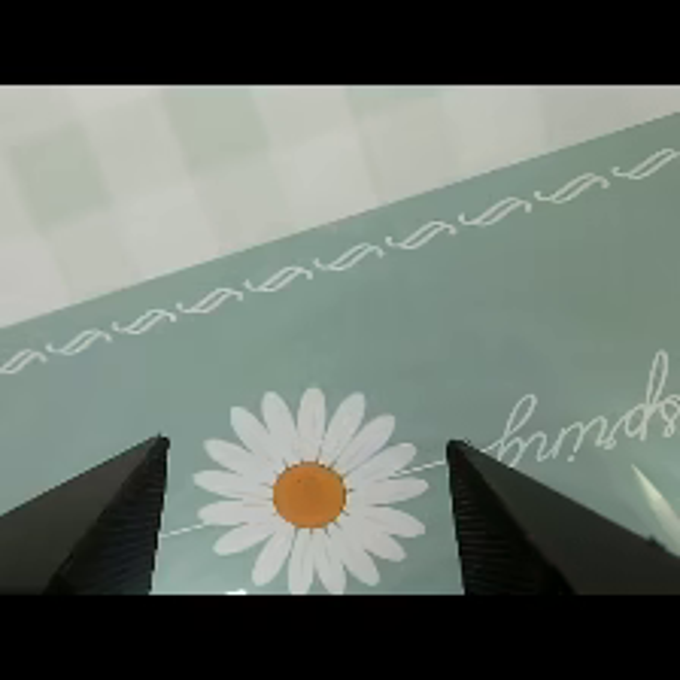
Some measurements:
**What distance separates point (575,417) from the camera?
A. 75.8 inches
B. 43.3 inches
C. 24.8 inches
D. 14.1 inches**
D.

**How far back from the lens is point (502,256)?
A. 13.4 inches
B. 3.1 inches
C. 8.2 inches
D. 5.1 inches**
A.

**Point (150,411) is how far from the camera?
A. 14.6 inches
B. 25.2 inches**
A.

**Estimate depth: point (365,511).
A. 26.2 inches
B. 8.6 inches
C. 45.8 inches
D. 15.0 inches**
D.

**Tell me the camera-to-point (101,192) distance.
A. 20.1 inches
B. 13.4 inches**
B.

